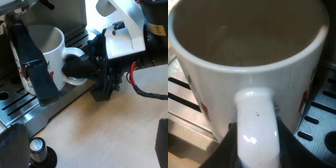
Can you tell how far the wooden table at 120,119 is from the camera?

0.413 meters

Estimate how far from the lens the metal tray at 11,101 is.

0.366 meters

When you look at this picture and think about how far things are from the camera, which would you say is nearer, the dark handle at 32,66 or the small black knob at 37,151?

The dark handle

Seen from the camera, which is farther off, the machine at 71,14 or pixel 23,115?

The machine at 71,14

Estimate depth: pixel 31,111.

0.356 meters

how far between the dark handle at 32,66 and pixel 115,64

0.117 meters

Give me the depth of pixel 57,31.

0.353 meters

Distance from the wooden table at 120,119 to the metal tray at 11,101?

0.204 meters

